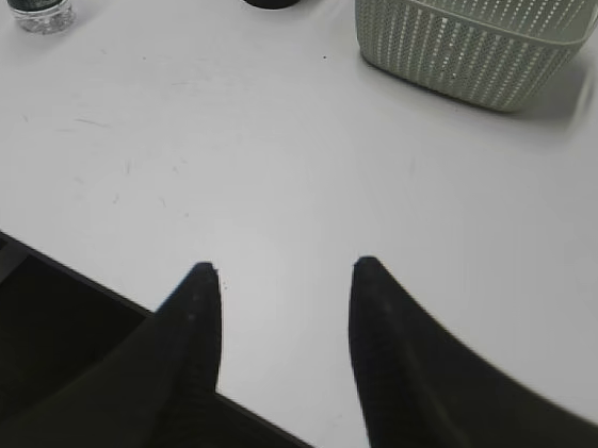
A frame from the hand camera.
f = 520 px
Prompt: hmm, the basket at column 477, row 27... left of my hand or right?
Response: right

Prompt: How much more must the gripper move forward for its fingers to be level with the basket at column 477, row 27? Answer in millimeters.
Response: 332

